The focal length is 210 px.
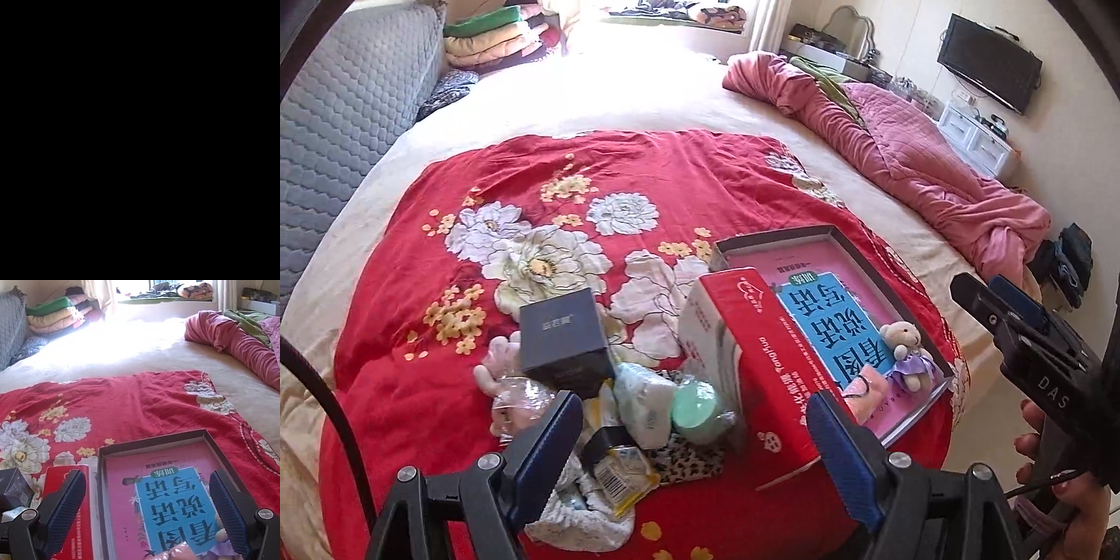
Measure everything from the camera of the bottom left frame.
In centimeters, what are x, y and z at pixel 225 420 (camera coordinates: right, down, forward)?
(19.9, 0.2, 45.2)

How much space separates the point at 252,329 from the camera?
2.842ft

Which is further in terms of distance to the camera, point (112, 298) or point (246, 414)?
point (112, 298)

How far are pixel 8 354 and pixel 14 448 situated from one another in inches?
45.19

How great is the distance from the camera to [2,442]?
49.6 centimetres

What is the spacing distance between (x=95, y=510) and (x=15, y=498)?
0.547 feet

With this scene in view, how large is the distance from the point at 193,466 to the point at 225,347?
75.4 cm

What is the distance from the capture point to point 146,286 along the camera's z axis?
302.4 cm

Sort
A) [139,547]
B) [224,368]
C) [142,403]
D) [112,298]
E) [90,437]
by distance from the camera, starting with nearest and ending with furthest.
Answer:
[139,547] < [90,437] < [142,403] < [224,368] < [112,298]

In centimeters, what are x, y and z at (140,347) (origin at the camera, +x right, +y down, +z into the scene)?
(-0.1, -39.8, 109.6)

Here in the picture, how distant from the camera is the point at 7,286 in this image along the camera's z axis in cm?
146.3

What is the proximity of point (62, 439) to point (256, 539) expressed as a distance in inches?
19.18

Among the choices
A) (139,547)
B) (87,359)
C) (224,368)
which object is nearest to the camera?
(139,547)

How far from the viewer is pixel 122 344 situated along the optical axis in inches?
47.07

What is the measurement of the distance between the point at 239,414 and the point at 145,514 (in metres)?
0.368

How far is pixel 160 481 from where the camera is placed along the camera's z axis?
35.5 centimetres

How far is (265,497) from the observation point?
289mm

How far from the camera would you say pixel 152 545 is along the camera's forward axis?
25.6 centimetres

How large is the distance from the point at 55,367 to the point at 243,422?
888 millimetres

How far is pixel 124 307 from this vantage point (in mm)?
2593

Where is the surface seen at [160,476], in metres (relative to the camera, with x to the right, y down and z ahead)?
(0.035, 0.102, 0.364)

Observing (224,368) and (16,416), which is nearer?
(16,416)

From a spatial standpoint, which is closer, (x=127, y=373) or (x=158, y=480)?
(x=158, y=480)
